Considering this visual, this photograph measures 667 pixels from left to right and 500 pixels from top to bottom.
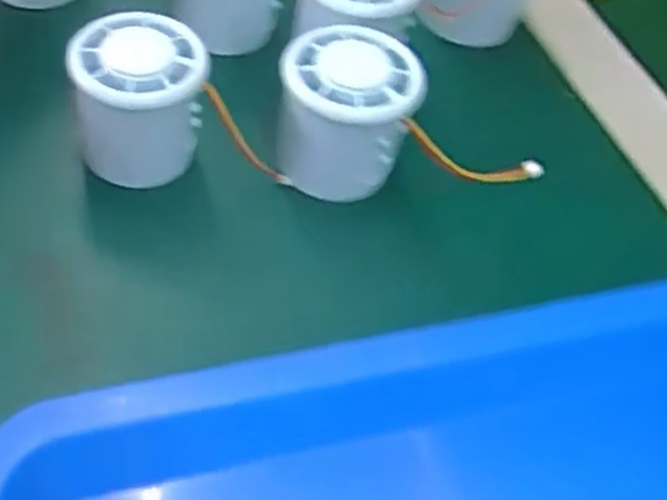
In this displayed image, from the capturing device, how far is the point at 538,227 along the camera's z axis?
0.404m

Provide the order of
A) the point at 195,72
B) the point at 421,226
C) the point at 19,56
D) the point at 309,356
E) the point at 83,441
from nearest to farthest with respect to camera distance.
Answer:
the point at 83,441 → the point at 309,356 → the point at 195,72 → the point at 421,226 → the point at 19,56

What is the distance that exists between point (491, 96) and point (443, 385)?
0.621ft

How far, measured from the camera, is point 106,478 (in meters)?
0.275

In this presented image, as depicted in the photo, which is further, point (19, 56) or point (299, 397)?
point (19, 56)

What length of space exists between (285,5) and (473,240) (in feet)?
0.499

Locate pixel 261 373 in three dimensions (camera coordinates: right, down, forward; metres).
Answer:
(-0.024, 0.041, 0.290)

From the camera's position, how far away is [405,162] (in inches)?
15.45

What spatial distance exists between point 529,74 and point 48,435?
0.315m

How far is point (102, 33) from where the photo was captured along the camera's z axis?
1.152ft

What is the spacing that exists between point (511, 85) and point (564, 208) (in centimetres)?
8.4

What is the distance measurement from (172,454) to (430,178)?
7.06 inches

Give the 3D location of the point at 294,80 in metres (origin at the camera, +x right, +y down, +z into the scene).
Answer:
(-0.016, -0.070, 0.352)

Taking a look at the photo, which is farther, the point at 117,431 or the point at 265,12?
the point at 265,12

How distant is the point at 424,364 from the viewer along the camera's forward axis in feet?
1.003

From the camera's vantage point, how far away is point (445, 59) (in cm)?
44.2

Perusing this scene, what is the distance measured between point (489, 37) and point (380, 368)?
0.805 ft

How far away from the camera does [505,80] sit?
45.7cm

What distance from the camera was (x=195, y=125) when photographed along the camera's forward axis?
37.5cm

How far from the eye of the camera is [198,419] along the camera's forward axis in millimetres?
281

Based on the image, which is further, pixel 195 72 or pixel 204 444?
pixel 195 72

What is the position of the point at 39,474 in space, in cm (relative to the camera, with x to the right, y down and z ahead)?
(-9.1, 7.1, 26.0)

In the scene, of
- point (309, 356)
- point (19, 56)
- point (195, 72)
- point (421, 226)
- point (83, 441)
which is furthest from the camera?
point (19, 56)
